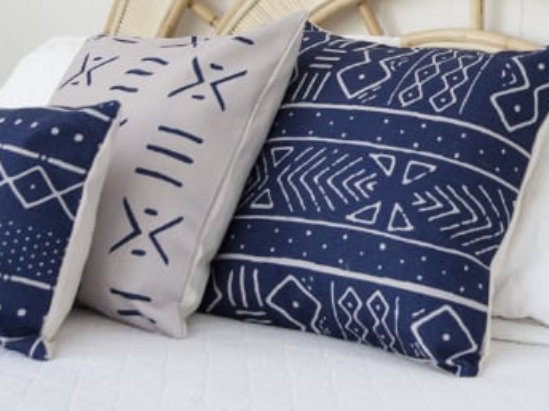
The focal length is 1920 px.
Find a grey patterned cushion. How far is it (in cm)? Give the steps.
Location: (174, 160)
Endpoints: (126, 319), (209, 39)
Size in pixels = √((209 − 126)² + (319 − 39)²) = 292 px
Actual size ≈ 42.3 cm
Depth = focal length × actual size / size in pixels = 1920 × 42.3 / 292 = 278.1 cm
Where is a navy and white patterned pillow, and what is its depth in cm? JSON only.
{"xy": [387, 195], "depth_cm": 268.4}
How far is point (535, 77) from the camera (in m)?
2.782
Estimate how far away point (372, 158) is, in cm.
273.2
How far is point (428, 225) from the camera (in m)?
2.645
